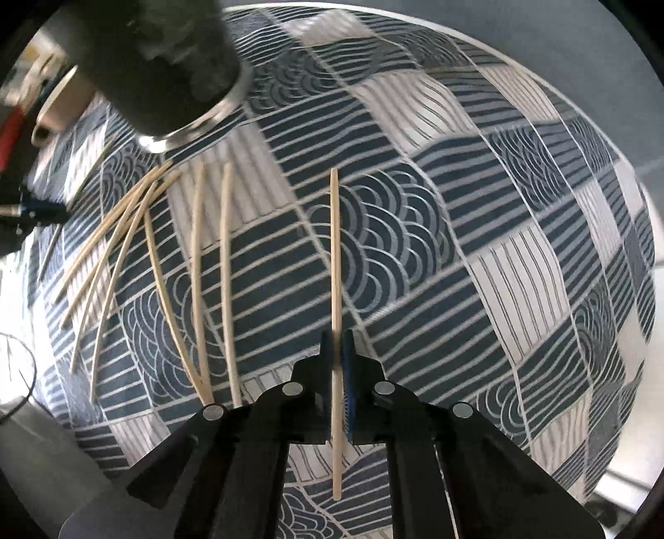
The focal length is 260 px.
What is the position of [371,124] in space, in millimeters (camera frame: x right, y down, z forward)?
(24, -90, 132)

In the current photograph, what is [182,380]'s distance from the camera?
0.380ft

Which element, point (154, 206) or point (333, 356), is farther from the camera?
point (154, 206)

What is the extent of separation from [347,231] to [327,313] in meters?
0.041

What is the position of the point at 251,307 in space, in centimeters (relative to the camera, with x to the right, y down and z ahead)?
(-3.9, 1.6, 12.0)

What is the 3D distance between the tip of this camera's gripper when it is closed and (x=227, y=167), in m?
0.117

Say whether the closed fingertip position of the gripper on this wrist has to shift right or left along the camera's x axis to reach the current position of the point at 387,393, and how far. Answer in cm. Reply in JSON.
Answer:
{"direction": "right", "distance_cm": 1.7}

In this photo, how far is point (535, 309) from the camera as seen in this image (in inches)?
4.53

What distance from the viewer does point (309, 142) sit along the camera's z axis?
0.131 metres

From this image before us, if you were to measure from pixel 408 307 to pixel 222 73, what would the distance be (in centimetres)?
18.4

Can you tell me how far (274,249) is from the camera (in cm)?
12.4

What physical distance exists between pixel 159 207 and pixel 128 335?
0.273ft

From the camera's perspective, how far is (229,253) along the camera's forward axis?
12.4cm

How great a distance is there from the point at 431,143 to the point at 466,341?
114 mm

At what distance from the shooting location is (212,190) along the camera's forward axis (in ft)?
0.425

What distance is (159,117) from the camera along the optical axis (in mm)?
104

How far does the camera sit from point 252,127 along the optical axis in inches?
5.29

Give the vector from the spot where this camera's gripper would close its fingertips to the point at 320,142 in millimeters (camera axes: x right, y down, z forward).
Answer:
(-7, -112, 2)

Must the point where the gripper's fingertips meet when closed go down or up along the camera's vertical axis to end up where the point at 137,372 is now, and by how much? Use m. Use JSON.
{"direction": "down", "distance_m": 0.025}

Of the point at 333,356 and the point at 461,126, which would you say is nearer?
the point at 333,356

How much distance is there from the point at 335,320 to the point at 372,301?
0.020m

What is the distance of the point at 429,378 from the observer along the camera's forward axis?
0.113 meters

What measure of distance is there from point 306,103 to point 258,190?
69mm

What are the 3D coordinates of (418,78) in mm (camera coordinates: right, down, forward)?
(63, -144, 137)
